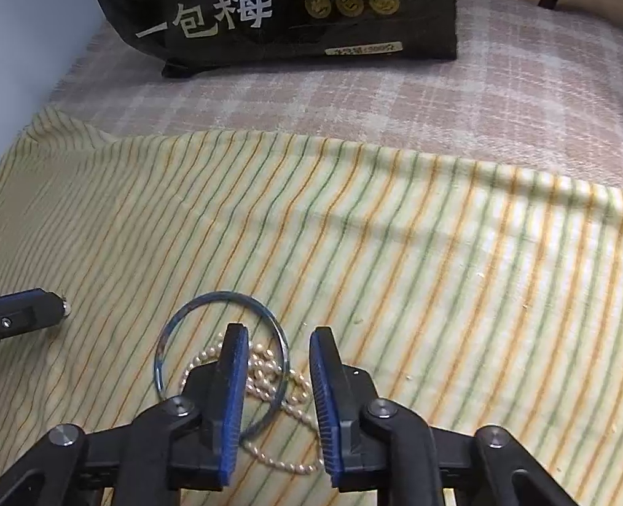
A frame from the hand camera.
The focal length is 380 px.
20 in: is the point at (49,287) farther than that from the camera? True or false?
false
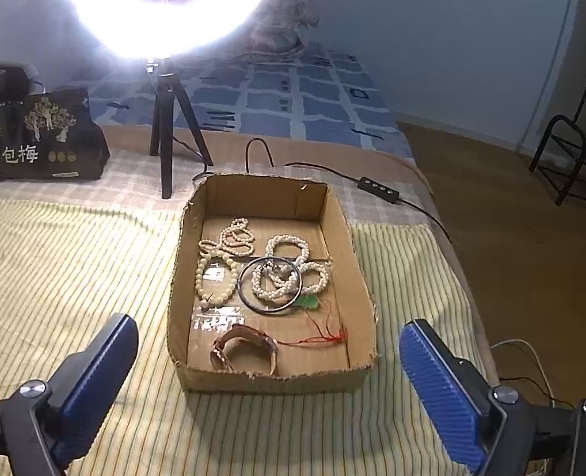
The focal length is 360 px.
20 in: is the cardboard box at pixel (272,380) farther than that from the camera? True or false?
false
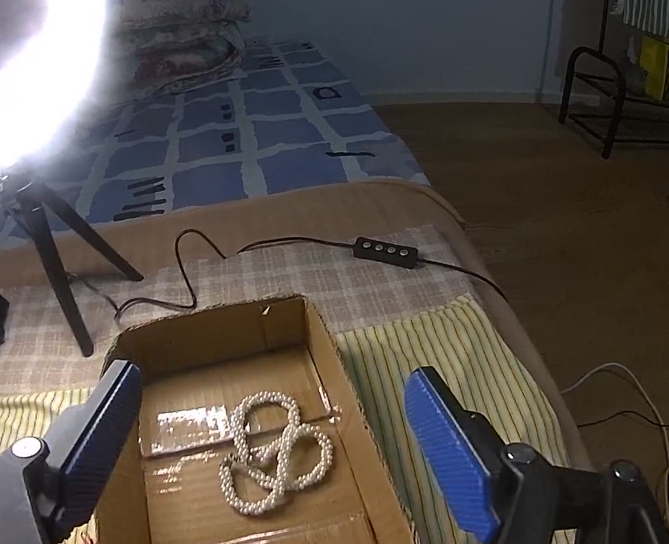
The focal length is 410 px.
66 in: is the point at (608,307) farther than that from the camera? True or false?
false
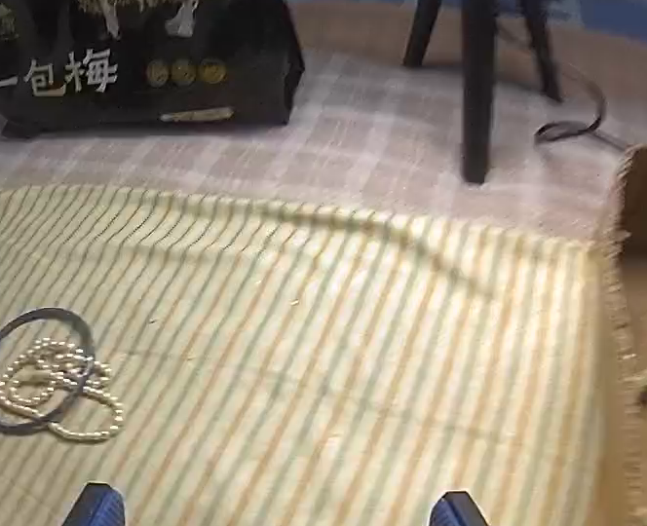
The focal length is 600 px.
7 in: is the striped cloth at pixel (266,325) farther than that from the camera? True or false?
true
